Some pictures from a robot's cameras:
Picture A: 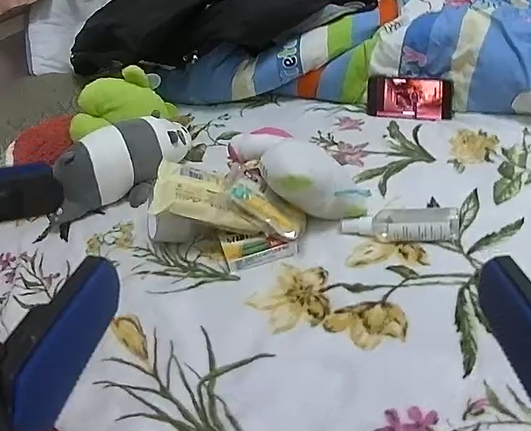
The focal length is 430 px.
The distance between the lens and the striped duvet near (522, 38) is 0.571 metres.
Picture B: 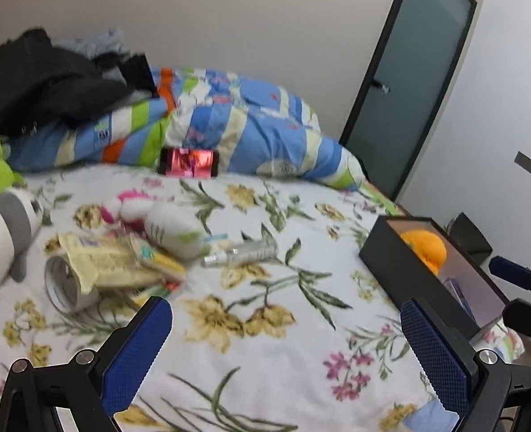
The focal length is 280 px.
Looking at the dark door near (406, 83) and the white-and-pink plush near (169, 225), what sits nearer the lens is the white-and-pink plush.
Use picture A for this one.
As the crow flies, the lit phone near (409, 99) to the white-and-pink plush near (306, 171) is 0.363 metres.
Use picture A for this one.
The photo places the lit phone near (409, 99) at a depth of 0.718 metres.
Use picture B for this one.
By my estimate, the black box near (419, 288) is 0.434 metres from the camera.
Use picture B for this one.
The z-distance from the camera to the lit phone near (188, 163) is 0.695 metres.
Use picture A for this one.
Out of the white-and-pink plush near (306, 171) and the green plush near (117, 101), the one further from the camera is the green plush.
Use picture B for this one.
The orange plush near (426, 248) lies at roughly 0.501 metres from the camera.
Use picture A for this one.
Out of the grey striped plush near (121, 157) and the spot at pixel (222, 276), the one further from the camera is the grey striped plush near (121, 157).
